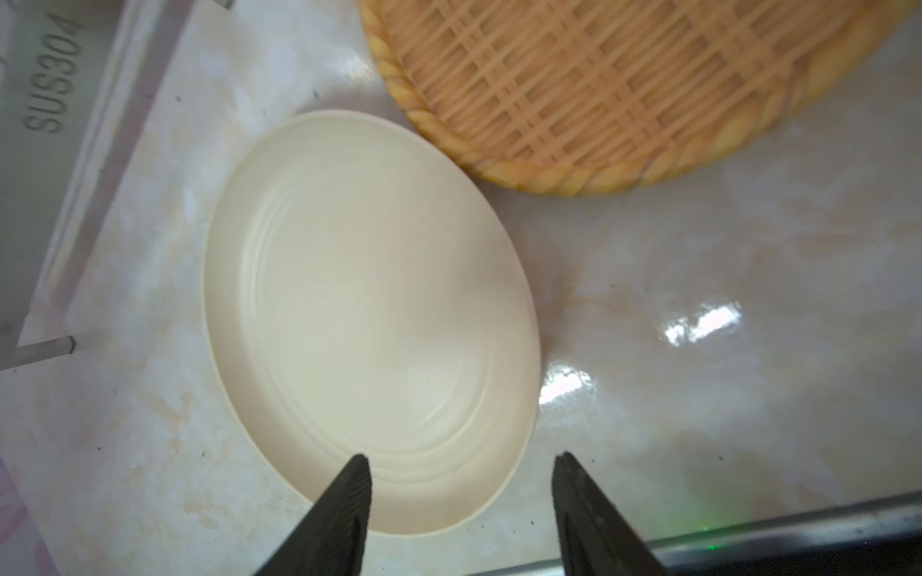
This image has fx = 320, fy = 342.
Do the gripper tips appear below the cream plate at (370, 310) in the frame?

yes

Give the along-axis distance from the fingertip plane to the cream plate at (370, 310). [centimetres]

9.6 centimetres

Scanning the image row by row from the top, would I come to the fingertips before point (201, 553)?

yes

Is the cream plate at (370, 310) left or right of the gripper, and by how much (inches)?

left 1.9 inches

